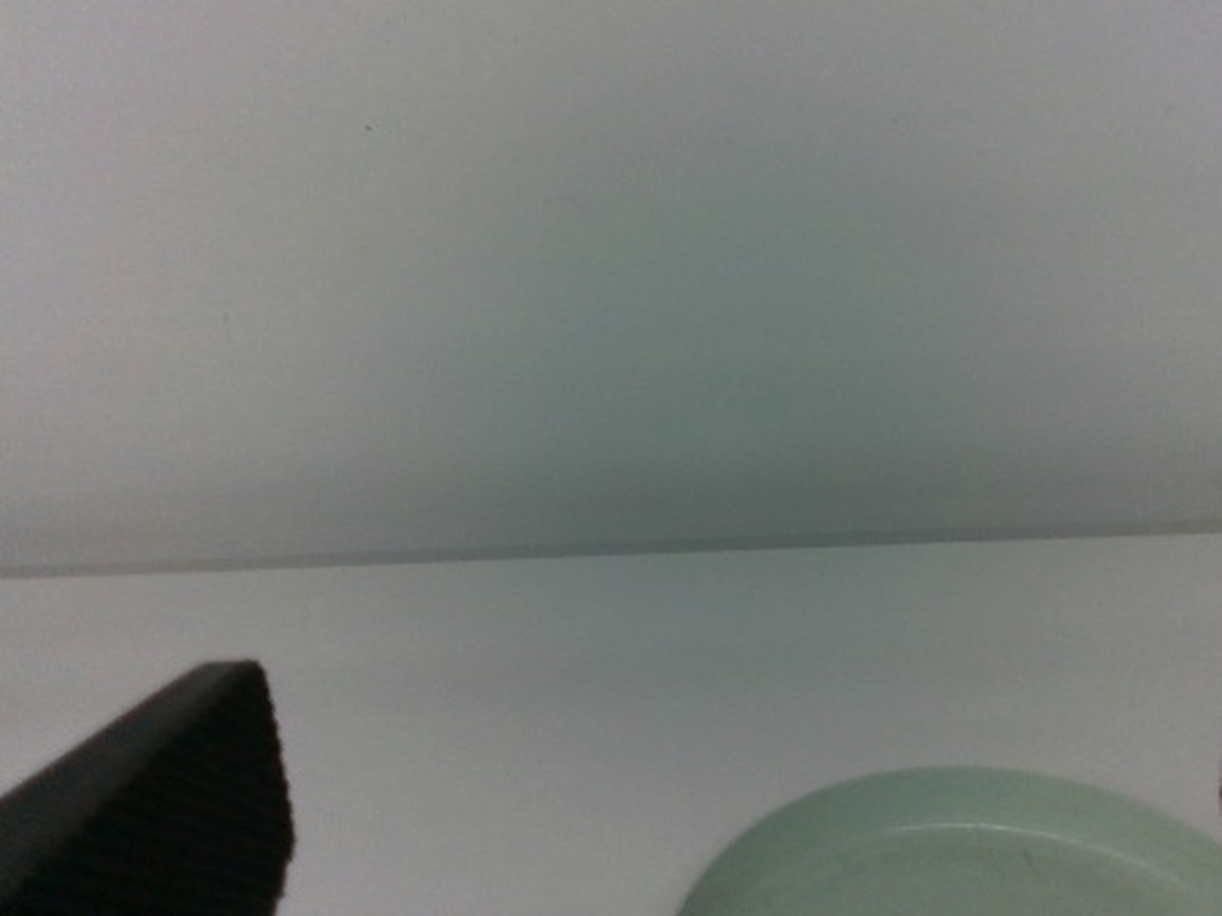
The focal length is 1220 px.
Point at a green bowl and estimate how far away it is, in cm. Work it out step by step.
Position in the image: (987, 852)
Endpoints: (730, 842), (1217, 842)
Apparent size = 1217 − 730 = 487 px
Physical size ≈ 15.8 cm
Distance from the camera = focal length × physical size / apparent size = 1220 × 15.8 / 487 = 39.6 cm
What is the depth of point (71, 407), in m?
0.650
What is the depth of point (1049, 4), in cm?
58.6
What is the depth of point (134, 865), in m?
0.093
